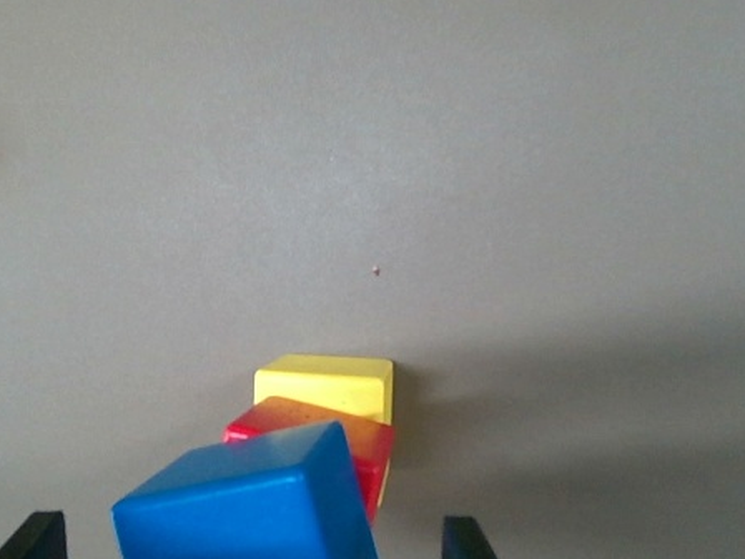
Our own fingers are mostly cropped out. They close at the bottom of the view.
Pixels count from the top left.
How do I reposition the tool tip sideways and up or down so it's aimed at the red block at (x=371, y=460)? Right 0.033 meters, up 0.005 meters
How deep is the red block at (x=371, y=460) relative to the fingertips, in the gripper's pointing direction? 0.039 meters
